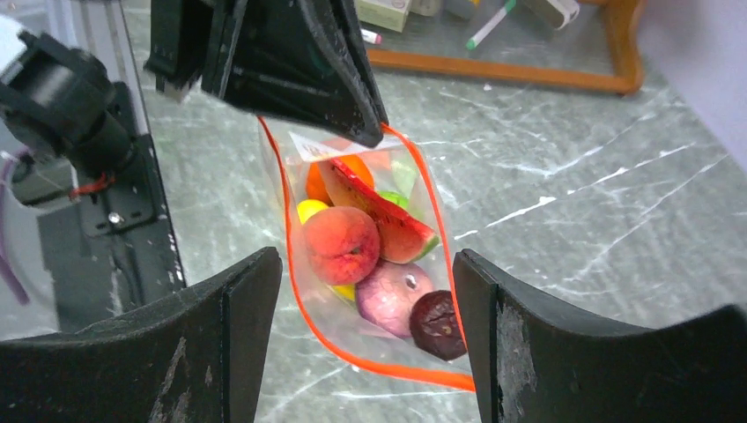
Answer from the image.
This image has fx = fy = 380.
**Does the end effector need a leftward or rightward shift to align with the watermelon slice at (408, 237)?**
right

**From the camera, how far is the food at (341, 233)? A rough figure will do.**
0.30 m

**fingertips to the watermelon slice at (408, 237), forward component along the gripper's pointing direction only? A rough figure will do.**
0.09 m

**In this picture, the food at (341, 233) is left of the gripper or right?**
left

